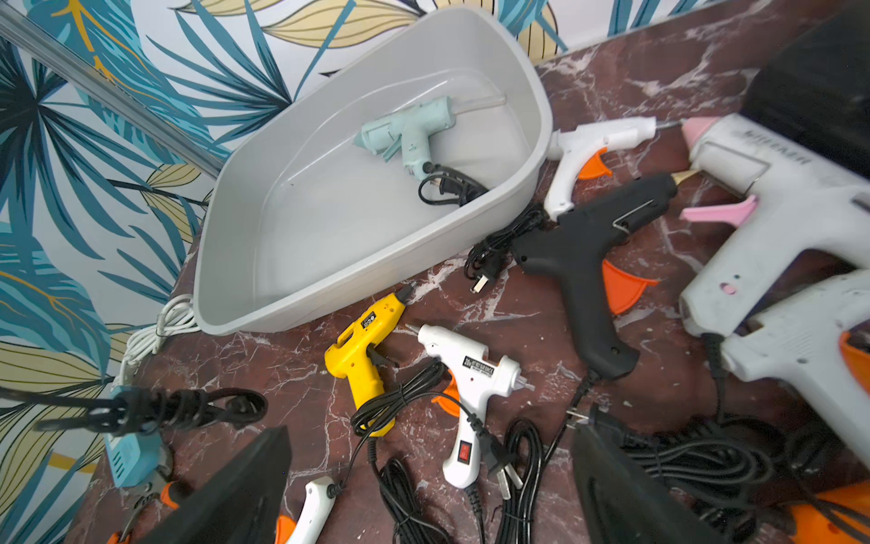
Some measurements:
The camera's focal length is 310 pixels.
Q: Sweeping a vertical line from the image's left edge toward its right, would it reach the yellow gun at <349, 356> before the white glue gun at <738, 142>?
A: yes
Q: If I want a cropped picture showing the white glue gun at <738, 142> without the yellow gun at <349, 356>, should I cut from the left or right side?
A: left
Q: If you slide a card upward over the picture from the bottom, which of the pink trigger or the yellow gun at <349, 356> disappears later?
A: the pink trigger
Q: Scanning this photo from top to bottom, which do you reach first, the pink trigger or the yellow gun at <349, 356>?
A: the pink trigger
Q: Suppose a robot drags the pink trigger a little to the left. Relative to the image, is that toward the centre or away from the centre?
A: toward the centre
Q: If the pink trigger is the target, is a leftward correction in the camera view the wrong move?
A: yes
